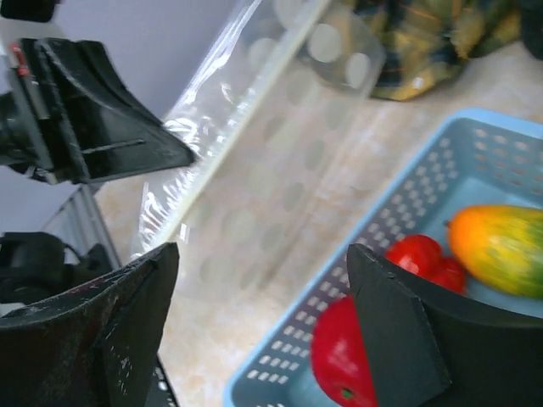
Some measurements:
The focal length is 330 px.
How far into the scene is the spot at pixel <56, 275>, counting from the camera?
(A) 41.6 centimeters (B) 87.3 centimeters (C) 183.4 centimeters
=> (A) 41.6 centimeters
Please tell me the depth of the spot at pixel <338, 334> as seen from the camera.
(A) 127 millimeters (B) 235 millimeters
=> (B) 235 millimeters
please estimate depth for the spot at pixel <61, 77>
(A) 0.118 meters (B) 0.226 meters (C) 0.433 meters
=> (B) 0.226 meters
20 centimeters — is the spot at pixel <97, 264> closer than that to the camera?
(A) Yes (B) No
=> (B) No
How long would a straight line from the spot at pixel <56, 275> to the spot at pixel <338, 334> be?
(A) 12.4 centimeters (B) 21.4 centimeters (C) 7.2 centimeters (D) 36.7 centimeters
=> (D) 36.7 centimeters
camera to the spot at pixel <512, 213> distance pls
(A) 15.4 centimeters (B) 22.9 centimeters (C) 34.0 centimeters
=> (B) 22.9 centimeters
